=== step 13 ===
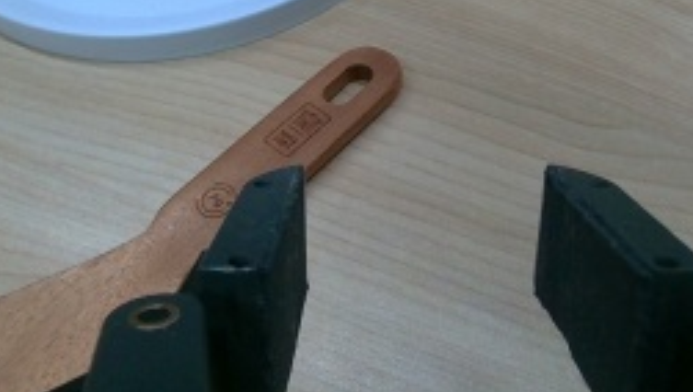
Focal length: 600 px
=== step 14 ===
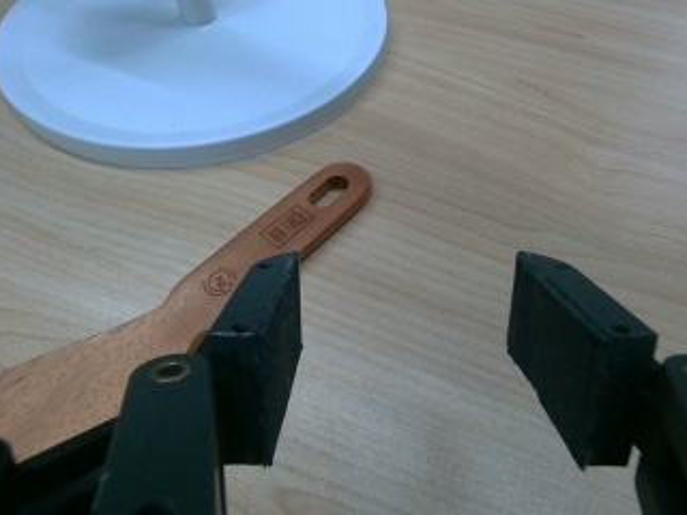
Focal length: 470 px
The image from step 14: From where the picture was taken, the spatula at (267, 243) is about 18 centimeters away.
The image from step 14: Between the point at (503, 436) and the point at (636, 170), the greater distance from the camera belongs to the point at (636, 170).
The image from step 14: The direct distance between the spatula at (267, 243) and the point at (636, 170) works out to 17 centimeters.
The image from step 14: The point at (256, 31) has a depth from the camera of 25 centimeters.
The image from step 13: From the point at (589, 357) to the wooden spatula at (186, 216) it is 12 centimeters.
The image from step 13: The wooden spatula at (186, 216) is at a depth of 17 centimeters.
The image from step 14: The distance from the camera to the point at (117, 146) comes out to 21 centimeters.
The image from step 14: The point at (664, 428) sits 6 centimeters from the camera.
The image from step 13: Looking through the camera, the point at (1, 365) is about 16 centimeters away.
